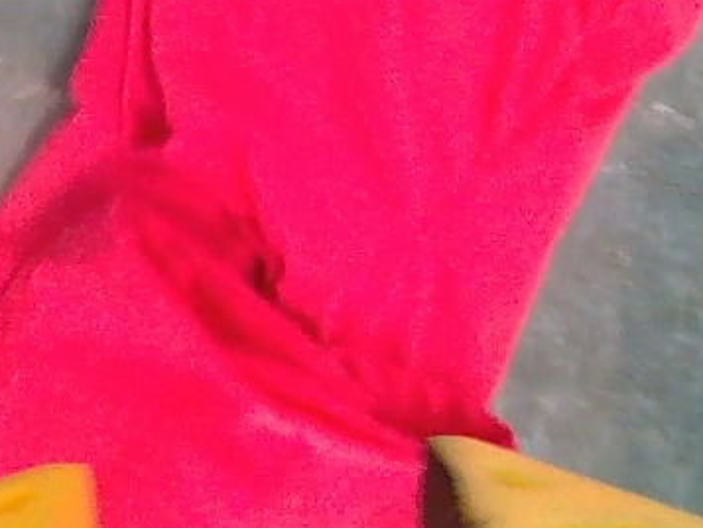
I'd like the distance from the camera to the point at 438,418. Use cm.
27.7 cm.

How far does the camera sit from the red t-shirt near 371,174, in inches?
9.8 in.

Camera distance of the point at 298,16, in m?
0.231 m.

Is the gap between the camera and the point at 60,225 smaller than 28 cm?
Yes.

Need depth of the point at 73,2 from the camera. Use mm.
197 mm.

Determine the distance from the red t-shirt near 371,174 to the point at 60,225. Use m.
0.100 m.

